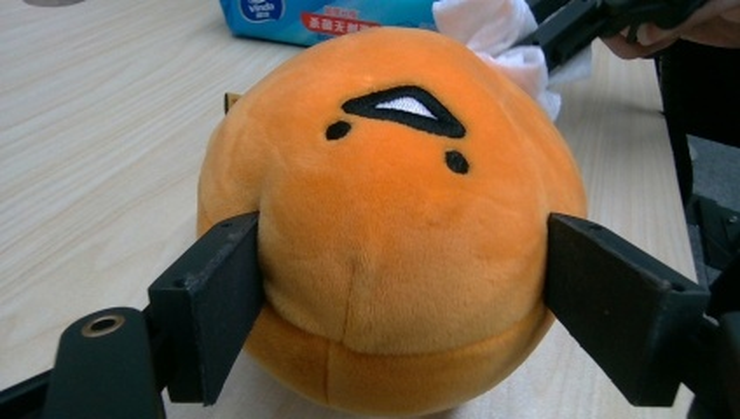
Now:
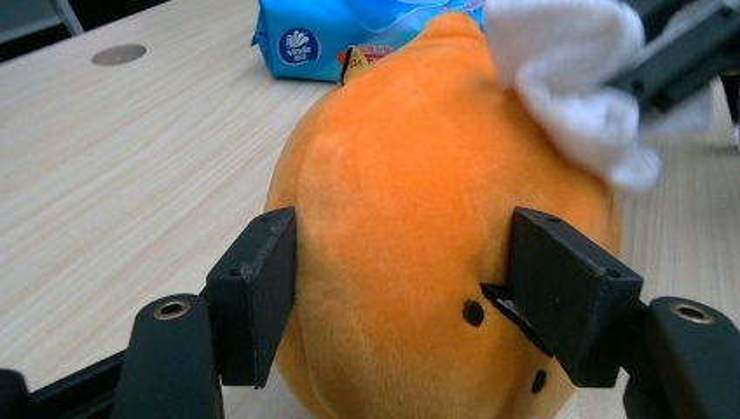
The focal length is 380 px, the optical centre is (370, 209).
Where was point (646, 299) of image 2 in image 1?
hidden
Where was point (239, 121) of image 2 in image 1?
[196, 74]
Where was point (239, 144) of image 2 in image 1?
[195, 96]
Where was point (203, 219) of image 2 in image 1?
[153, 166]
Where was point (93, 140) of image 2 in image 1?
[26, 81]
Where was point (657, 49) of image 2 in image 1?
moved
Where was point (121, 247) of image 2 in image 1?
[59, 190]
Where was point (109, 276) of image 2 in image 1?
[44, 219]
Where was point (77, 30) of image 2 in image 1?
out of view
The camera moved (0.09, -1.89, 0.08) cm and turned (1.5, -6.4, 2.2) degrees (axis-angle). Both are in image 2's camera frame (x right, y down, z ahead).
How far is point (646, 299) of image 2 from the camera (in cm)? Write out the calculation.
In image 1: hidden, so can't triangulate
Depth ~ 17.3 cm
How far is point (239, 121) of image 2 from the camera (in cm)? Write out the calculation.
In image 1: (196, 74)
Lens distortion: small
With the camera's turn undone = (196, 74) rotated by (-1.5, 6.4, -2.2) degrees = (242, 96)
Shift in y = 96 - 121 = -25 px
Pixels from centre = 96 - 209 = -113 px
Depth = (focal length * move down - pixels from centre * move ahead) / shift = (380 * (-1.89) - (-113) * 0.08) / (-25) = (-718.2 - (-9.04)) / (-25) = -709.16 / (-25) = 28.4 cm
